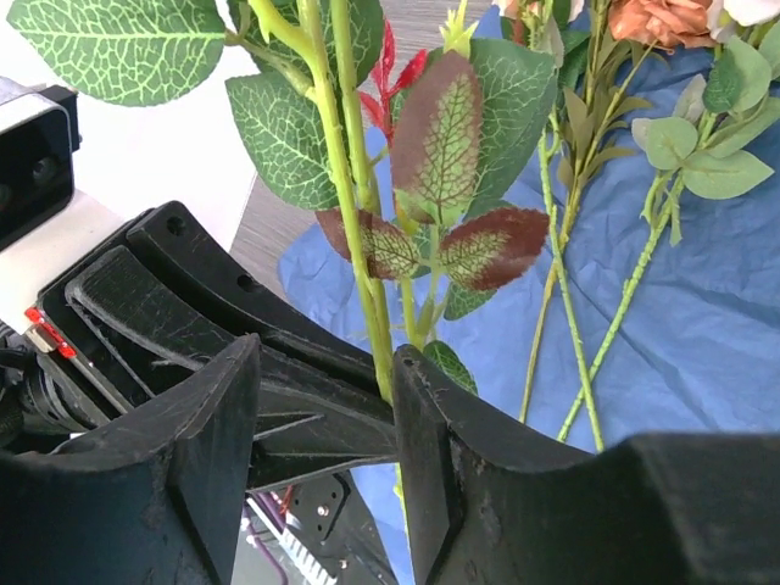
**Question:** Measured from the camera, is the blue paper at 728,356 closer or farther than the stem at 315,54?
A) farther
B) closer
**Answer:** A) farther

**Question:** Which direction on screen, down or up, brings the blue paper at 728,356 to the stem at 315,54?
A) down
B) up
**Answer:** B) up

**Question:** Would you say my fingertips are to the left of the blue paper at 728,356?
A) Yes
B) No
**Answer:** A) Yes

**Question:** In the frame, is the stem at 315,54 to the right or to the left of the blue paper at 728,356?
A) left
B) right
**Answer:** A) left

